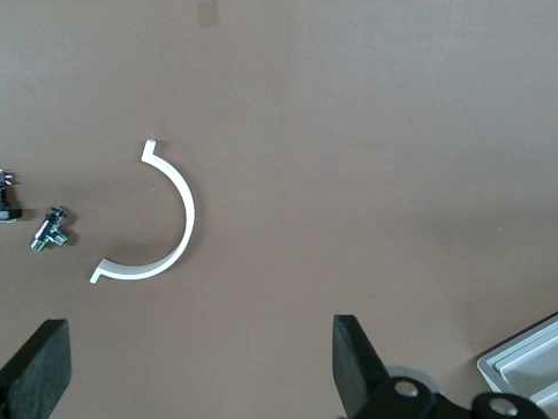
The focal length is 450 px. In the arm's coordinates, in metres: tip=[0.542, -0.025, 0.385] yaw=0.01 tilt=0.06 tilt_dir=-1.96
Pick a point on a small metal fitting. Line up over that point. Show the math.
Small metal fitting: at (47, 234)
Spot straight below the gripper: (231, 162)
Error right in the image ≈ -0.230 m
Error up in the image ≈ -0.084 m
Image right, in the arm's axes = (cos(yaw), sin(yaw)) = (cos(0.01), sin(0.01)) = (1.000, 0.010)
Image up, in the arm's axes = (-sin(yaw), cos(yaw)) = (-0.010, 1.000)
Move = error right * image right + error up * image up = -0.230 * (1.000, 0.010) + (-0.084) * (-0.010, 1.000) = (-0.229, -0.086) m
Target = tip + move = (0.542, -0.025) + (-0.229, -0.086) = (0.313, -0.111) m
Distance to move = sqrt((-0.229)^2 + (-0.086)^2) = 0.245 m
Already lined up (within 0.02 m)? 0.245 >= 0.02, so no
